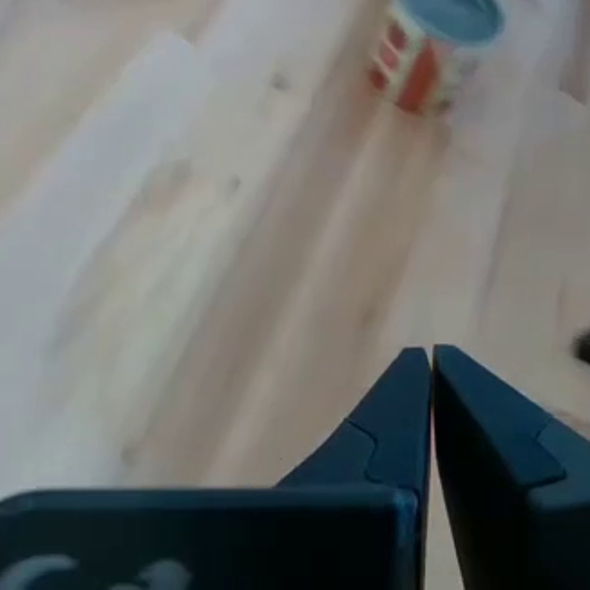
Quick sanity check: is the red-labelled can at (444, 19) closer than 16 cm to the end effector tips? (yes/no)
no
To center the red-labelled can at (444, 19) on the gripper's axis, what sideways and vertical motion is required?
right: 2.6 cm; up: 7.5 cm
